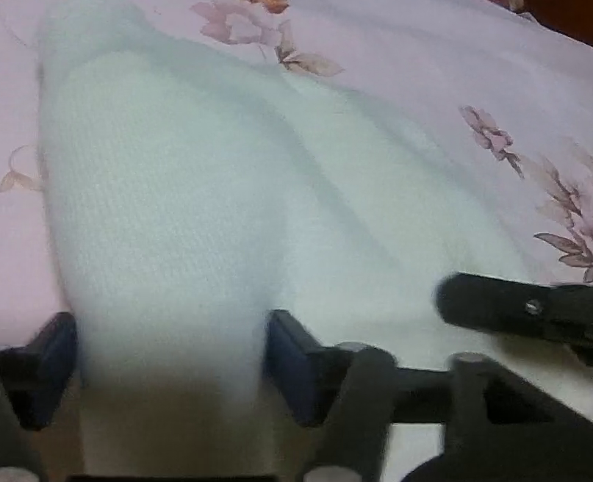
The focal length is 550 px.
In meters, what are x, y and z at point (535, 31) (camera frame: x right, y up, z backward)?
(0.315, 0.250, -0.610)

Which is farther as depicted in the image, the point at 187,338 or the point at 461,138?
the point at 461,138

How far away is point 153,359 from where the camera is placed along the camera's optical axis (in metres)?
0.139

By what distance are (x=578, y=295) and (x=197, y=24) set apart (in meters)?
0.239

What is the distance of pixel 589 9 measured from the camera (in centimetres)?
135.6

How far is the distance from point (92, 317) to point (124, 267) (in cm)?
1.6

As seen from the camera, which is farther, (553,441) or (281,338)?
(281,338)

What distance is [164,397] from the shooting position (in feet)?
0.454

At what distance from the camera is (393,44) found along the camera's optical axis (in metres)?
0.385

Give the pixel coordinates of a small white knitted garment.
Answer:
(178, 175)

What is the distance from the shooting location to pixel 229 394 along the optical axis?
14.5 cm

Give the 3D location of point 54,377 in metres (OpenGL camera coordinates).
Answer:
(-0.054, -0.032, -0.113)

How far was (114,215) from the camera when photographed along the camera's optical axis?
150 mm

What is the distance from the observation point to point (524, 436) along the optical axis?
7.4cm

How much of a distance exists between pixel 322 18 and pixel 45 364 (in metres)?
0.318

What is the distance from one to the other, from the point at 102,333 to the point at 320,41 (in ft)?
0.859

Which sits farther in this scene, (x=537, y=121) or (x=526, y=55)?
(x=526, y=55)

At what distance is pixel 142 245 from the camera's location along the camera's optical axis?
0.148 m
